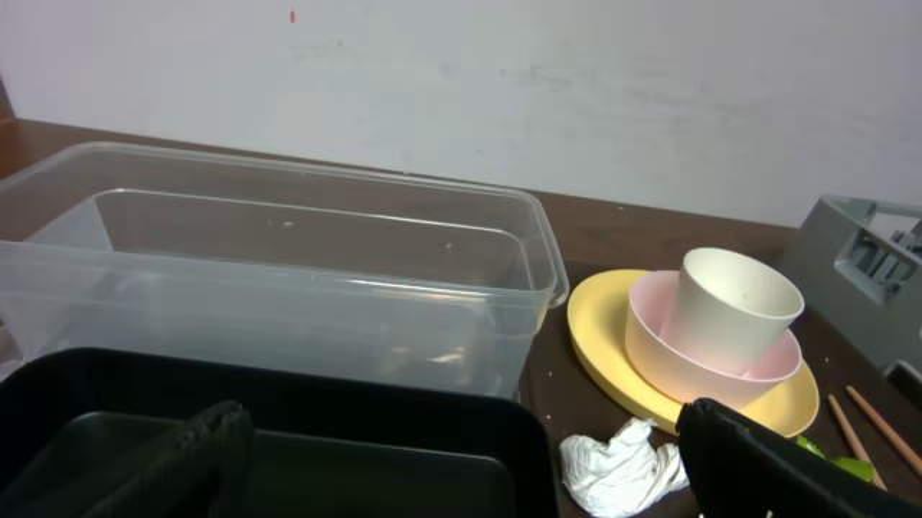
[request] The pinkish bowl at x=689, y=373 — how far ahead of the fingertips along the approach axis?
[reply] roughly 0.167 metres
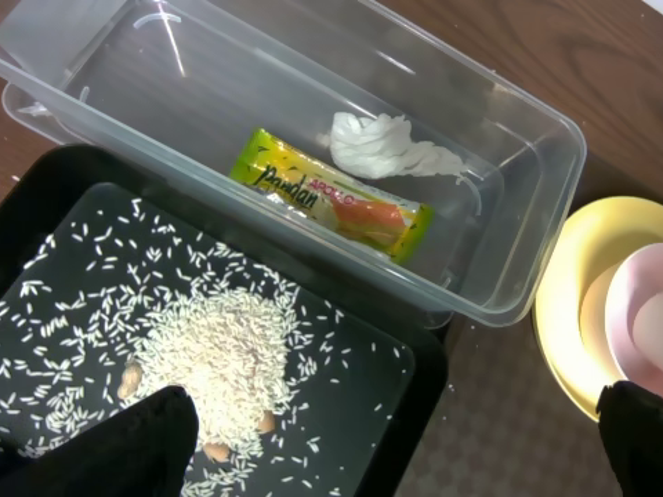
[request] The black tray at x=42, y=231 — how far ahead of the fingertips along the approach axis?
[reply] roughly 0.179 metres
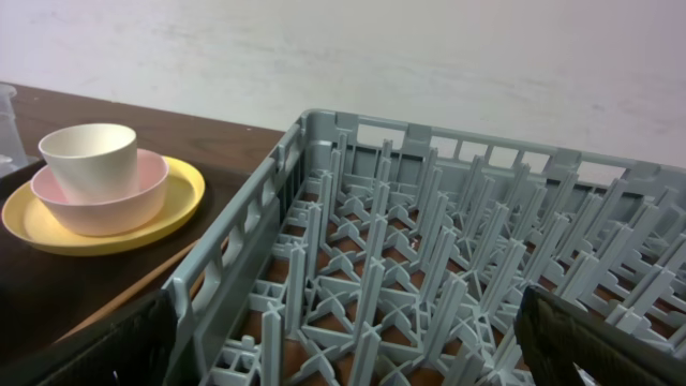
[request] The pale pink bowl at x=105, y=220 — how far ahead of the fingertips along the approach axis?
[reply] roughly 0.209 metres
